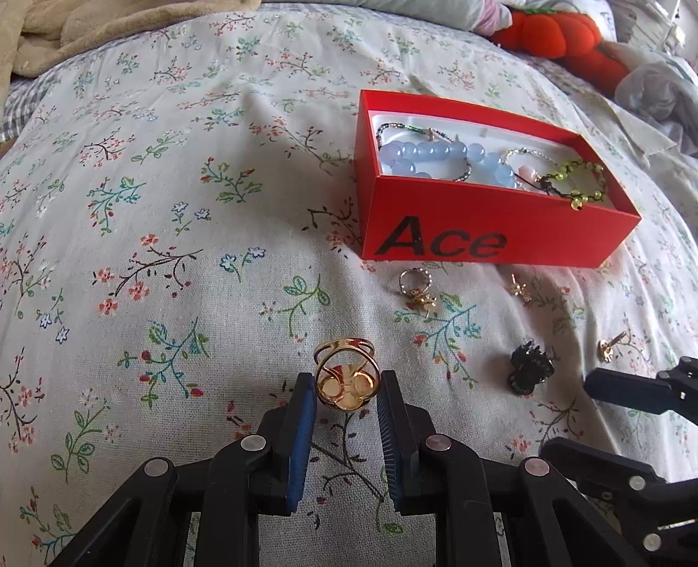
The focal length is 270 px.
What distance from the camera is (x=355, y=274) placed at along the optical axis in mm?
163

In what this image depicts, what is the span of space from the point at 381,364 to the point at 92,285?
0.155 m

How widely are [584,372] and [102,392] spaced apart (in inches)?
9.60

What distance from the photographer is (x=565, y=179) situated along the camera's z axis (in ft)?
0.582

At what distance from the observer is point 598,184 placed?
167 mm

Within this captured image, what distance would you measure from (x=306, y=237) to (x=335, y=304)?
4.2 centimetres

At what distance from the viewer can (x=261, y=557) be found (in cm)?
8.5

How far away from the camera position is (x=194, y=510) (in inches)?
2.46

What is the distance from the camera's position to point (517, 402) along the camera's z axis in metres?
0.136

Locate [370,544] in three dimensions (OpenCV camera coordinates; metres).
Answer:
(0.008, 0.094, 0.094)

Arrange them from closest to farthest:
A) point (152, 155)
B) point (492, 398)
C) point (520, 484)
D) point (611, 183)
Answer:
point (520, 484), point (492, 398), point (611, 183), point (152, 155)

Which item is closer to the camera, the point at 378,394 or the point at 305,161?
the point at 378,394

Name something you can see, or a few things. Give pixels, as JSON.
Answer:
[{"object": "gold ring", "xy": [347, 377]}]

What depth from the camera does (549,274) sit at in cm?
17.6

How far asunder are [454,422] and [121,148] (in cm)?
29.4

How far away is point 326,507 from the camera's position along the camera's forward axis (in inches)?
4.02

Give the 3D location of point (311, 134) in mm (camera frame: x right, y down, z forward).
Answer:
(-29, -121, 223)

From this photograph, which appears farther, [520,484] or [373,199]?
[373,199]
